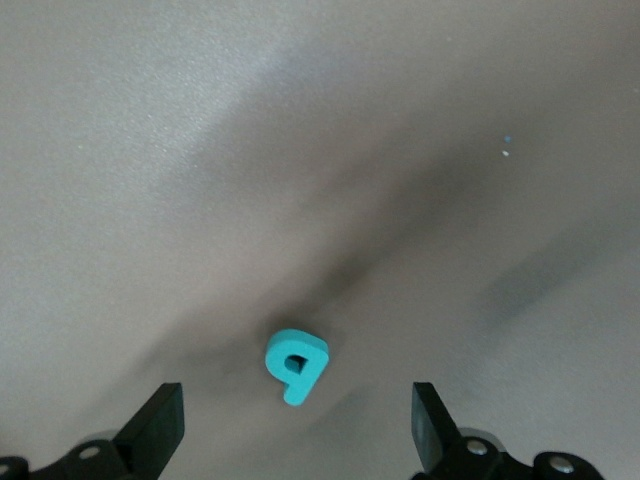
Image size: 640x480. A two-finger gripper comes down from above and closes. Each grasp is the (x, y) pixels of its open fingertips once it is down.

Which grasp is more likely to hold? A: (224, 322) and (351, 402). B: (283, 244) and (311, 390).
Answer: A

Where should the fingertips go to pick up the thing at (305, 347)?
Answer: [[242, 342], [338, 382]]

